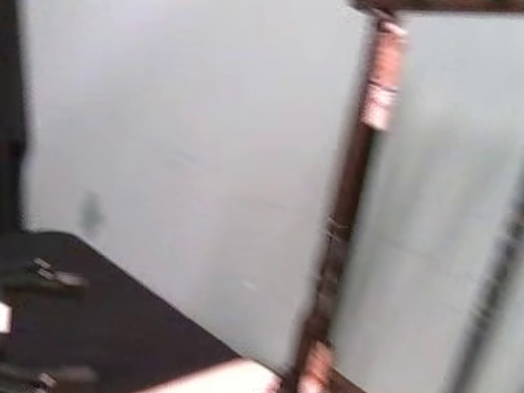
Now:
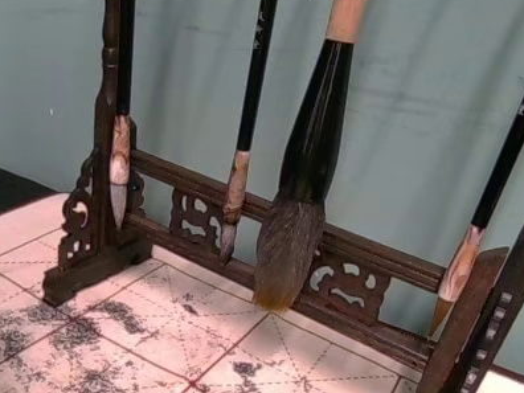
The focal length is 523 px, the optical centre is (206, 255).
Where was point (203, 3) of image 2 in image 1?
[413, 227]
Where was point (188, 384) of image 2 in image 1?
out of view
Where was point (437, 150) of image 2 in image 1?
out of view
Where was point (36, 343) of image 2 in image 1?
out of view
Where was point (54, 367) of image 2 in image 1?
out of view
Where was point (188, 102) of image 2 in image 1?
[385, 311]
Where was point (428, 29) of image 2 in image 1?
out of view
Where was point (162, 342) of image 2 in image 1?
out of view
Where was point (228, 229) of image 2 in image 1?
out of view
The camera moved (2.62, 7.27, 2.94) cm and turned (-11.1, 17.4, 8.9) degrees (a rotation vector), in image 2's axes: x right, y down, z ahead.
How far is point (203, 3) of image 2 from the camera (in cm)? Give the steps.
In image 1: (413, 227)
Lens distortion: small
With the camera's turn undone = (413, 227) rotated by (11.1, -17.4, -8.9) degrees = (234, 109)
Shift in y = 109 − 3 = 106 px
Pixels from centre = 109 − 255 = -146 px
Depth = (focal length × move down − pixels from centre × move ahead) ÷ shift = (523 × 7.27 − (-146) × 2.94) ÷ 106 = (3802.21 − (-429.24)) ÷ 106 = 4231.45 ÷ 106 = 39.9 cm
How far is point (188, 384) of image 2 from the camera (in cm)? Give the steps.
In image 1: out of view, so can't triangulate
Estimated depth ≈ 31.7 cm
